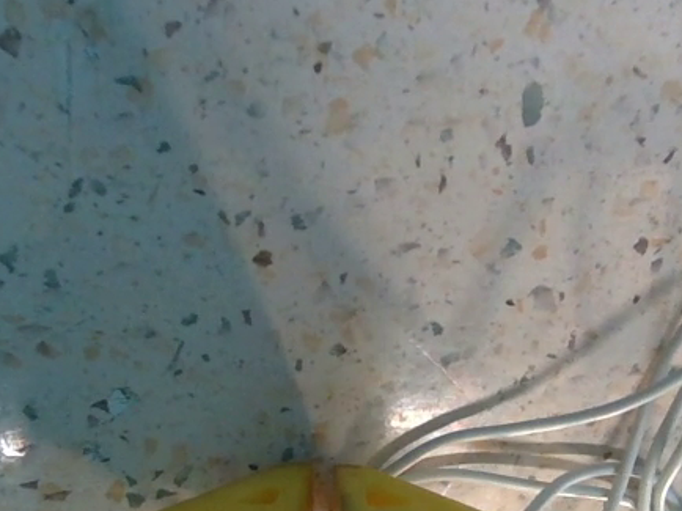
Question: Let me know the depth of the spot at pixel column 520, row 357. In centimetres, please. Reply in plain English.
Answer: The z-distance from the camera to the spot at pixel column 520, row 357 is 9.4 cm.

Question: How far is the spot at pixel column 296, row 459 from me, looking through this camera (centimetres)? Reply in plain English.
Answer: Relative to the camera, the spot at pixel column 296, row 459 sits at a depth of 9.0 cm.

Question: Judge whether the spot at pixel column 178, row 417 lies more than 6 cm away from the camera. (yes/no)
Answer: yes

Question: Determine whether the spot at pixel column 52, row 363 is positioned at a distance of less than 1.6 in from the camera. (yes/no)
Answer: no

